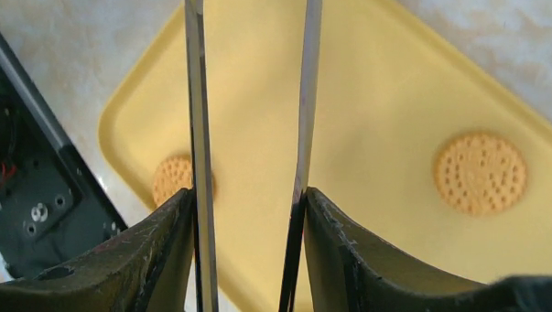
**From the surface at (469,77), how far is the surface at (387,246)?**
Approximately 0.185 m.

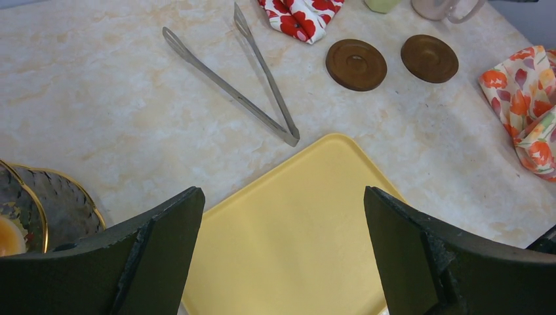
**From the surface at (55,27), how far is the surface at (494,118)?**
Approximately 0.761 m.

